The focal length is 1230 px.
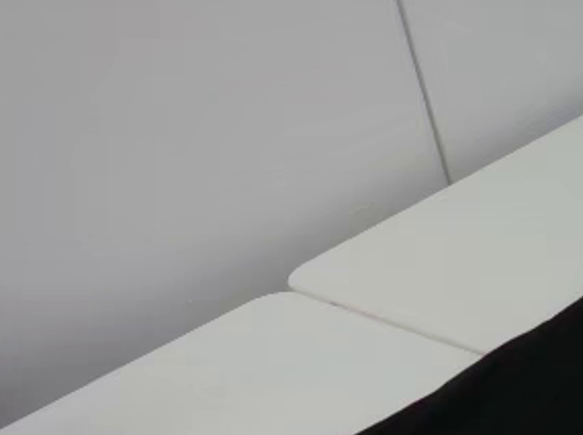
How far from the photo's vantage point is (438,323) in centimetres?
72.9

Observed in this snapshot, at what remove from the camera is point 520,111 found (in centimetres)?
100.9

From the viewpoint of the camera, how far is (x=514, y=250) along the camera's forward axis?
79.6 centimetres

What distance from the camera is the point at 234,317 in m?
0.844

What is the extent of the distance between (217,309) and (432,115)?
228 mm

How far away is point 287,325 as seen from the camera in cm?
79.9

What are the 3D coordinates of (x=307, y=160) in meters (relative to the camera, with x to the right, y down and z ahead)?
(0.012, -0.043, 0.925)

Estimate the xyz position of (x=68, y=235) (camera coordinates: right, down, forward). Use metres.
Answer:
(-0.151, 0.012, 0.854)

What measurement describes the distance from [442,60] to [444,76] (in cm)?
1.3

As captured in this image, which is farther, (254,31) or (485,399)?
(254,31)

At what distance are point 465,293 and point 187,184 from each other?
232 millimetres

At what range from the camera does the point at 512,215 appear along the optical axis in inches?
33.69

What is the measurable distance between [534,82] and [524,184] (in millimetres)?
140

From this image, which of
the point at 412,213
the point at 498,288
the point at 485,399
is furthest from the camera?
the point at 412,213

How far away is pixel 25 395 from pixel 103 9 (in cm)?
26.8

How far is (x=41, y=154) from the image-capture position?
2.742 feet

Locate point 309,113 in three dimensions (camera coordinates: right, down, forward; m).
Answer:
(0.014, -0.078, 0.918)

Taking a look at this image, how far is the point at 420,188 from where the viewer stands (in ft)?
3.203

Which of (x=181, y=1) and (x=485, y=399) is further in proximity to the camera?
(x=181, y=1)

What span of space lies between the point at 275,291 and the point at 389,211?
11.3 centimetres

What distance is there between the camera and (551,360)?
25.19 inches

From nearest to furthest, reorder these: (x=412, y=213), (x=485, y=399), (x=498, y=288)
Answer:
(x=485, y=399), (x=498, y=288), (x=412, y=213)
